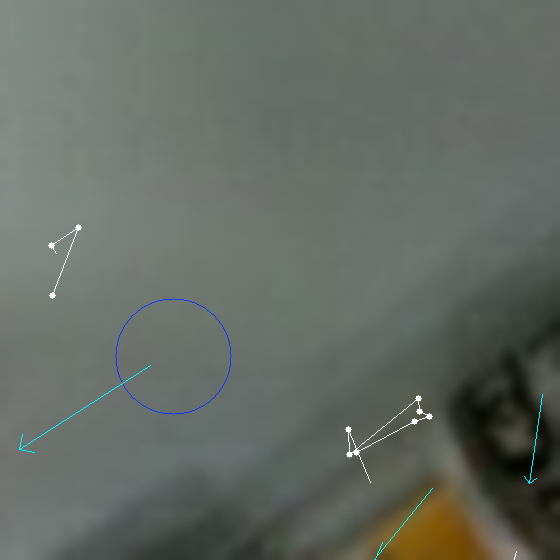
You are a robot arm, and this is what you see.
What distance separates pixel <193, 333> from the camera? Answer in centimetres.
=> 6.5 centimetres
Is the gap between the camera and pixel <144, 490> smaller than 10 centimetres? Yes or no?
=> Yes
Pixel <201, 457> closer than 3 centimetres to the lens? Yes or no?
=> No
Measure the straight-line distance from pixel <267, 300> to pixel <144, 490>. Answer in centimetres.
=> 1.4 centimetres
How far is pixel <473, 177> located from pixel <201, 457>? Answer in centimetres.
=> 2.1 centimetres
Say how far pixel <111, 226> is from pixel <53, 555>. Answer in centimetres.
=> 2.1 centimetres
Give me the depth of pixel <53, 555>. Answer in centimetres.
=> 7.1 centimetres
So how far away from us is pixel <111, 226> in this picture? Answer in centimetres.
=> 6.3 centimetres
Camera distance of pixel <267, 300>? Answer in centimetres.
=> 6.4 centimetres
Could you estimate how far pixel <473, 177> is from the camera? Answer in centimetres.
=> 6.1 centimetres
